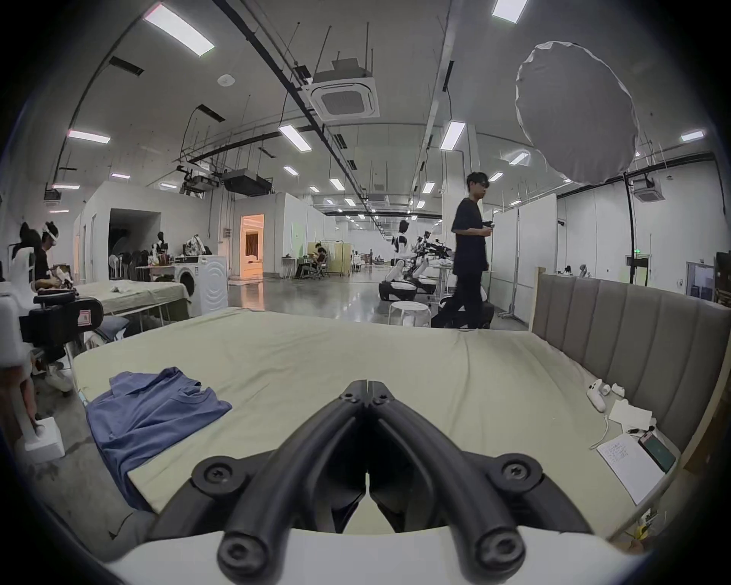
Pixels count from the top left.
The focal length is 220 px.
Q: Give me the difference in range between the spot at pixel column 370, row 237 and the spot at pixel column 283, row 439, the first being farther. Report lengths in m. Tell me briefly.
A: Just about 7.86 m.
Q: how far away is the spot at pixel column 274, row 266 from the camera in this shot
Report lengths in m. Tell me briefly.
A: About 7.39 m from the camera.
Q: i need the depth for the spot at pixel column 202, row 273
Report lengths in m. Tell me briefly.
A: Maybe 2.25 m.
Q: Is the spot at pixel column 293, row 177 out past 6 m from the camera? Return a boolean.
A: True
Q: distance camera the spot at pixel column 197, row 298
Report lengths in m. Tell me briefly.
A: Around 2.25 m.
